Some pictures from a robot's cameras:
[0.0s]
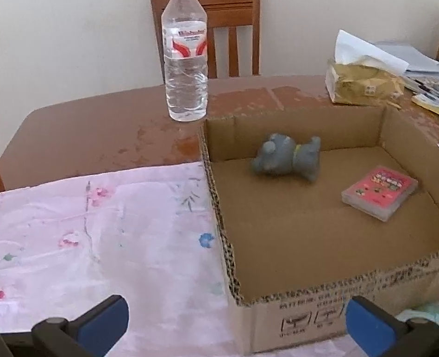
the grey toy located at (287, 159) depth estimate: 363 mm
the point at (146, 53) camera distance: 1219 mm
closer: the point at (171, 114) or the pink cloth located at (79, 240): the pink cloth located at (79, 240)
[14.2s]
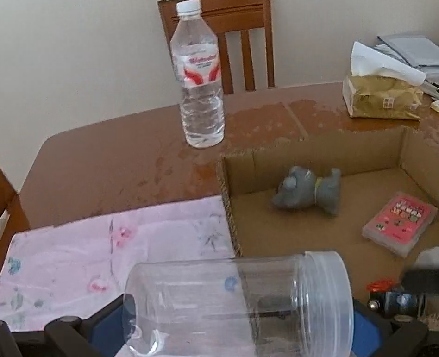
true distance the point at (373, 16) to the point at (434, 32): 352 mm
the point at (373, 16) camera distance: 1209 mm
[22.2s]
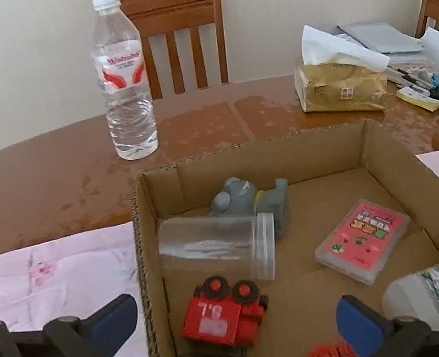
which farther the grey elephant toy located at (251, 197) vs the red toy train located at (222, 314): the grey elephant toy
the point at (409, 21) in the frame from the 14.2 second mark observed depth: 1226 mm
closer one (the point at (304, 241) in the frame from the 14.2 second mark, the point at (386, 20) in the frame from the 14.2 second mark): the point at (304, 241) in the frame from the 14.2 second mark
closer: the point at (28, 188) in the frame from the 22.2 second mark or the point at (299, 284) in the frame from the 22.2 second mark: the point at (299, 284) in the frame from the 22.2 second mark
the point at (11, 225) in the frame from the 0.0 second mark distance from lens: 353 mm
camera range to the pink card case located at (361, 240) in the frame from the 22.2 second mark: 268 mm
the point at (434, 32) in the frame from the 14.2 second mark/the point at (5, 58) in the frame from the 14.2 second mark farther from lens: the point at (434, 32) in the frame from the 14.2 second mark
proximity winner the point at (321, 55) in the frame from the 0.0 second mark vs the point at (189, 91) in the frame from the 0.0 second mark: the point at (189, 91) in the frame from the 0.0 second mark
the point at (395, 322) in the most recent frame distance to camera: 94 mm
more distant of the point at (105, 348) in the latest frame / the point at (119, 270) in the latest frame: the point at (119, 270) in the latest frame
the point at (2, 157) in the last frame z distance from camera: 533 mm
